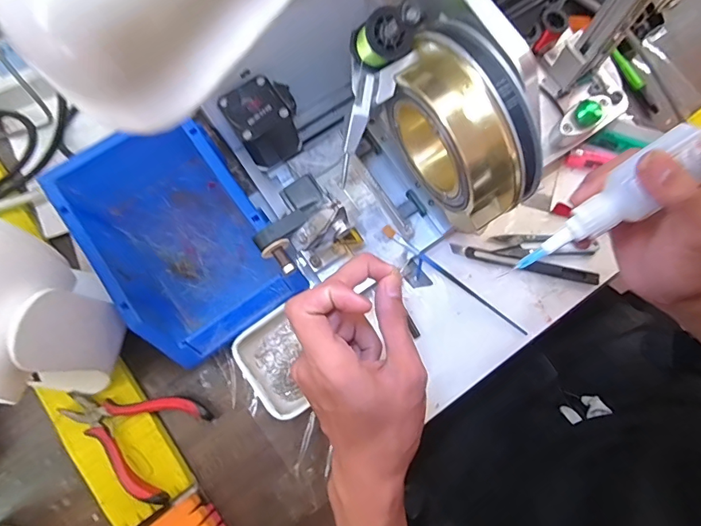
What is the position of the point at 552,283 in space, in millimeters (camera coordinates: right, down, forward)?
(192, 20, 400)

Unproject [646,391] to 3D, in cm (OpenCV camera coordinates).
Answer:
(32.6, 14.2, 45.4)

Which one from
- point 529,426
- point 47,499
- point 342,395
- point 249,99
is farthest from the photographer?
point 529,426

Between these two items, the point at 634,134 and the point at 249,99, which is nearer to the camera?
the point at 249,99

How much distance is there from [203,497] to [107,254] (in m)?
0.217

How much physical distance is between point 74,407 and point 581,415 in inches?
19.00

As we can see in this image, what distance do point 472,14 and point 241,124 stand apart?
17.5cm

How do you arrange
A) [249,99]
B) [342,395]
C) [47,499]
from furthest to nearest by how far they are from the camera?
1. [47,499]
2. [249,99]
3. [342,395]

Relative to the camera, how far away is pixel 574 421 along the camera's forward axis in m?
0.454

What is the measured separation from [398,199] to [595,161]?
199 mm

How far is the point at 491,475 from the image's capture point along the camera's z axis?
17.25 inches

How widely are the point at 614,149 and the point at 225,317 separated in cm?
40.0

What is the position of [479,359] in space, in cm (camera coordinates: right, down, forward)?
(12.0, 8.9, 39.6)

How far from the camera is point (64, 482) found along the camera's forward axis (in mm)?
402

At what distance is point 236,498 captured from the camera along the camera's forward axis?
0.388 metres

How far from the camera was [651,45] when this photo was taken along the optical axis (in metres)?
0.441

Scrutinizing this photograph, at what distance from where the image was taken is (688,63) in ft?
1.416

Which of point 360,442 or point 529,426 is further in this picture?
point 529,426

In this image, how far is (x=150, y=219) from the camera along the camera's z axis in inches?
16.02

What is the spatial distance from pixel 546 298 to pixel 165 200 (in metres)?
0.365

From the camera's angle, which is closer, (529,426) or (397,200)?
(397,200)

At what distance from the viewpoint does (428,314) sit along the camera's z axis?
403mm

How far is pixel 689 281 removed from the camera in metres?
0.241
